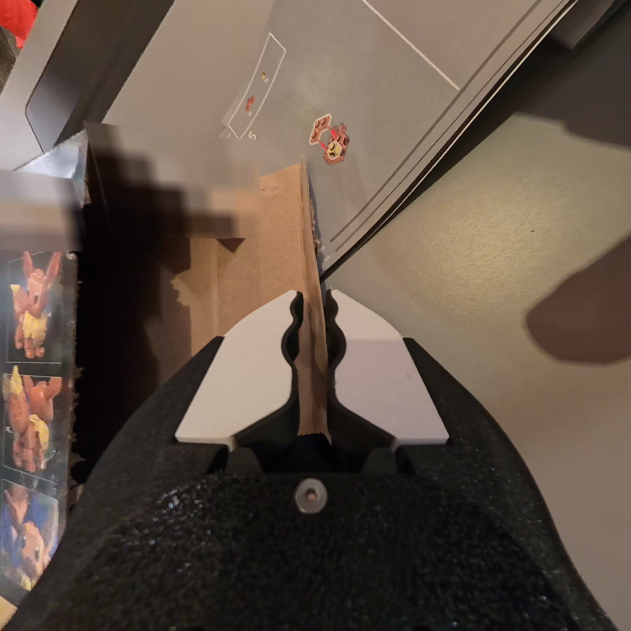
Of the point at (164,373) and the point at (555,390), the shallower in depth is the point at (555,390).
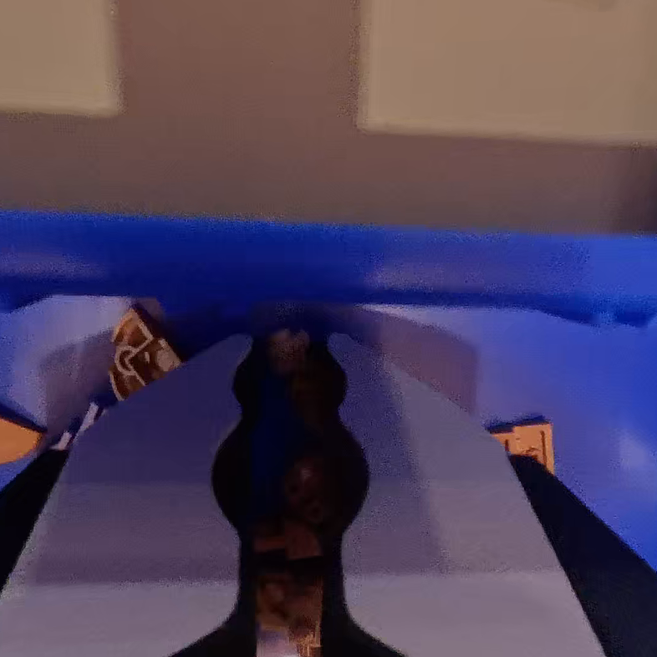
Of the point at (644,260) and the point at (267,176), the shallower in depth is the point at (644,260).
